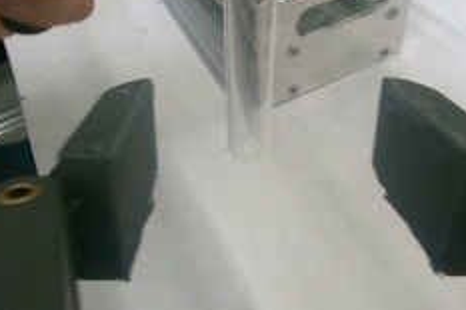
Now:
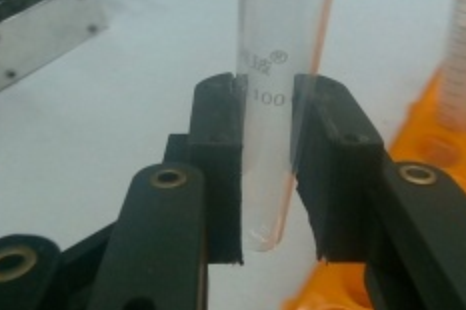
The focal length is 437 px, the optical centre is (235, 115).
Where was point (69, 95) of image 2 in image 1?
[355, 132]
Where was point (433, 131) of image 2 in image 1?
out of view
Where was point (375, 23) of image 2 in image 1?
out of view
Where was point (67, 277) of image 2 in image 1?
on the gripper
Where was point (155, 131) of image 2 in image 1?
out of view
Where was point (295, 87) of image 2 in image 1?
moved
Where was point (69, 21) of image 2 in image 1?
[367, 41]
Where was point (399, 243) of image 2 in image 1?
on the gripper
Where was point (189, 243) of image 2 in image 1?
on the gripper
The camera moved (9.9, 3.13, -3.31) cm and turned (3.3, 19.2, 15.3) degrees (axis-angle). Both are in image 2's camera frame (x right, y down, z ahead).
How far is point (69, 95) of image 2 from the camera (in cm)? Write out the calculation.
In image 1: (355, 132)
Lens distortion: small
Corrected for the turn = (355, 132) rotated by (-3.3, -19.2, -15.3) degrees = (211, 144)
Shift in x = 211 - 69 = 142 px
Pixels from centre = 211 - 235 = -24 px
Depth = (focal length × move right - pixels from centre × move ahead) / shift = (437 × 9.9 - (-24) × (-3.31)) / 142 = (4326.3 - 79.44) / 142 = 4246.86 / 142 = 29.9 cm
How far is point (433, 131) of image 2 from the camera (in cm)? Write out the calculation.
In image 1: out of view, so can't triangulate
Depth ≈ 18.7 cm
